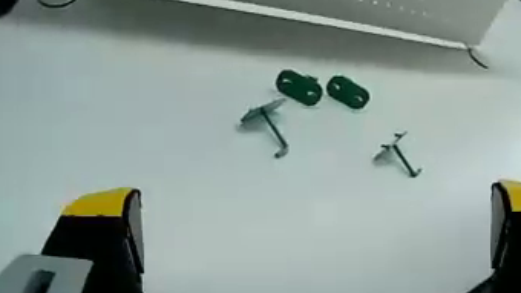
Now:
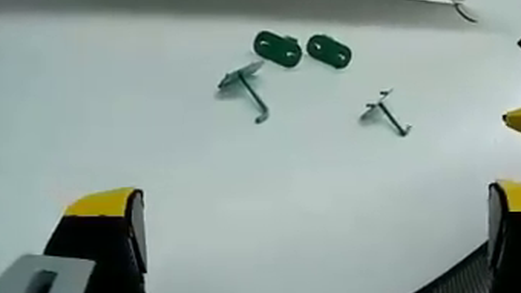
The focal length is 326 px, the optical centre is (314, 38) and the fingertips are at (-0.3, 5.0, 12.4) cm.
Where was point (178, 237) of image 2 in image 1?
[189, 259]
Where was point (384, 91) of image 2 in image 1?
[399, 134]
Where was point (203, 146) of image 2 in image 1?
[221, 176]
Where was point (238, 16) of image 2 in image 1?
[262, 52]
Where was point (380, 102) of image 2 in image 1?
[394, 143]
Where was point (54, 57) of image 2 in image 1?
[78, 75]
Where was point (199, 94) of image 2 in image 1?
[220, 126]
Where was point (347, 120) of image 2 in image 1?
[361, 160]
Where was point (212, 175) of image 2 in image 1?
[228, 204]
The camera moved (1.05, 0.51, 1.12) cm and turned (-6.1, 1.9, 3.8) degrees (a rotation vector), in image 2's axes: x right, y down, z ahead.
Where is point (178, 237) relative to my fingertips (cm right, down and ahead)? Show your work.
In image 1: (189, 259)
Lens distortion: too large to triangulate
Depth: about 15.0 cm
Right of the camera: about -7.8 cm
Down from the camera: about 11.4 cm
Offset = (right, down, depth) - fingertips = (-7.8, 11.4, 15.0) - (-0.3, 5.0, 12.4) = (-7.5, 6.4, 2.6) cm
Between the fingers? no
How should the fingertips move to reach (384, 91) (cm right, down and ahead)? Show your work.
In image 1: (399, 134)
Lens distortion: small
Without the rotation = (399, 134) rotated by (6.1, -1.9, -3.8) degrees = (390, 91)
Shift in x = 390 - 384 = 6 px, too small to triangulate
Depth: about 29.4 cm
Right of the camera: about 6.6 cm
Down from the camera: about 5.0 cm
Offset = (right, down, depth) - fingertips = (6.6, 5.0, 29.4) - (-0.3, 5.0, 12.4) = (6.9, 0.0, 17.0) cm
Between the fingers? no
